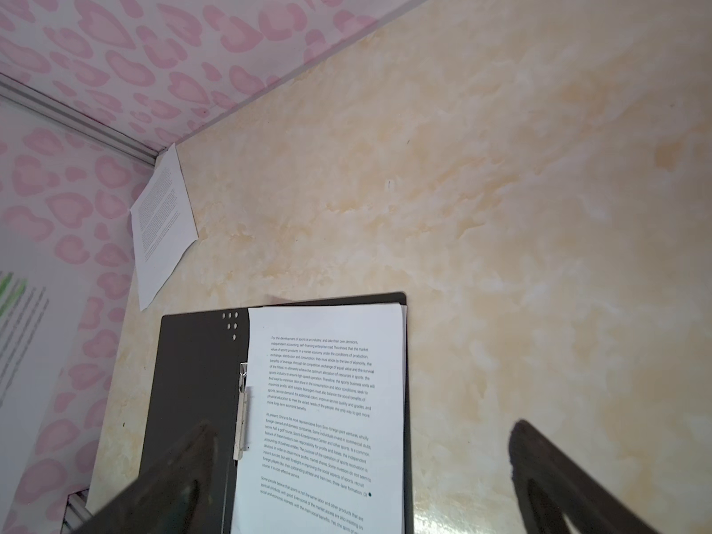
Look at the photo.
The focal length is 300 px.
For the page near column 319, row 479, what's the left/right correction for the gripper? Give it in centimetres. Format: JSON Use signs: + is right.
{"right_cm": -3.9}

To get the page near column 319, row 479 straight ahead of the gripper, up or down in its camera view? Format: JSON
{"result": "down"}

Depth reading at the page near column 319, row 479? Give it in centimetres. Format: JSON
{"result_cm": 30.3}

